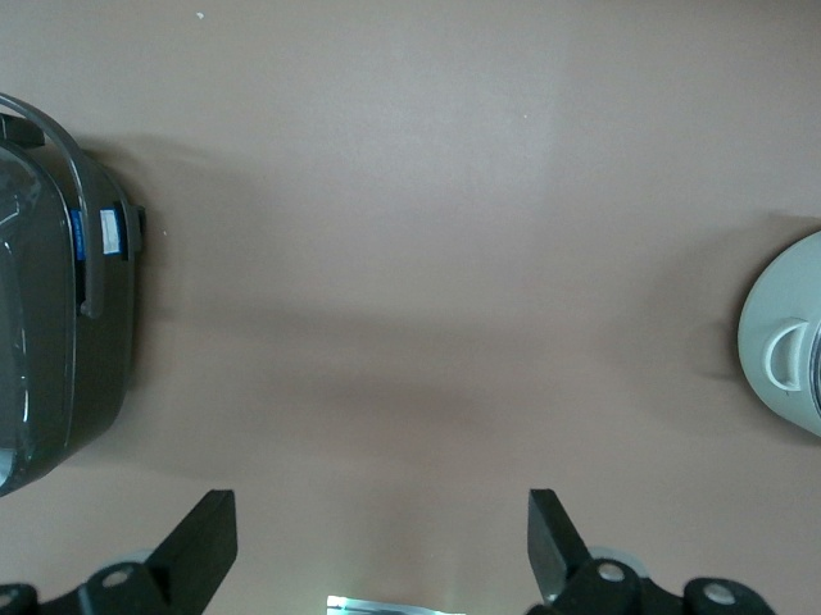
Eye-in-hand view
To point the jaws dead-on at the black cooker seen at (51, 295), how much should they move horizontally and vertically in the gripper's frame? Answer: left 32.0 cm, up 5.3 cm
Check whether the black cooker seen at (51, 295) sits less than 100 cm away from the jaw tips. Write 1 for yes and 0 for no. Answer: 1
